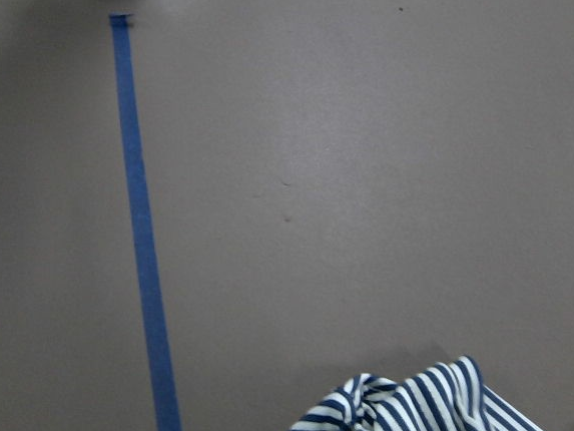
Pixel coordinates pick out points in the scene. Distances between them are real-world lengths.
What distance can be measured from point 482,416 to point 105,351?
0.166 metres

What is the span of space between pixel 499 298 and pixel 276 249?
0.115 m

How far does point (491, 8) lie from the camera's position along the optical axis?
323mm

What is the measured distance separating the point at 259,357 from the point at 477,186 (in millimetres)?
153

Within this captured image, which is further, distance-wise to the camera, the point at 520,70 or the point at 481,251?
the point at 520,70

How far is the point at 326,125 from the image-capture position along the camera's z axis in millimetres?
273

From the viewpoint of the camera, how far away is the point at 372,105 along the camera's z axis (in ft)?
0.922

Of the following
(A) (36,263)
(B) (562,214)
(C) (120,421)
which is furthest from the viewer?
(B) (562,214)

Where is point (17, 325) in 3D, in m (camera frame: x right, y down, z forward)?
(-0.124, 0.051, 0.215)

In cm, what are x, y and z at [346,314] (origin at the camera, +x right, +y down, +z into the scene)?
(2.9, 4.8, 22.6)

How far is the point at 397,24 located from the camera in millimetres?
311

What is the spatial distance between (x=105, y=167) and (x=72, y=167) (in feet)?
0.057

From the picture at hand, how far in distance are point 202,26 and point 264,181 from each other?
0.121 metres

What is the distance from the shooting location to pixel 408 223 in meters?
0.249

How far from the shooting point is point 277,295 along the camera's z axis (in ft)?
0.748

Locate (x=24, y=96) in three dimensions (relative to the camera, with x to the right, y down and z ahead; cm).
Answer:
(-15.2, -6.9, 26.9)

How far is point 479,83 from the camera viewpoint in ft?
0.963

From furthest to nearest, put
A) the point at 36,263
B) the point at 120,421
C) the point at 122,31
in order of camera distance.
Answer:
the point at 122,31 > the point at 36,263 > the point at 120,421

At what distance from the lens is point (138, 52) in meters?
0.288

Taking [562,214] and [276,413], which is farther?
[562,214]

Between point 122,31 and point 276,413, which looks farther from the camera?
point 122,31

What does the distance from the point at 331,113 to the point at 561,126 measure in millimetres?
143

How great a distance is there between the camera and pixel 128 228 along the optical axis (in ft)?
0.782
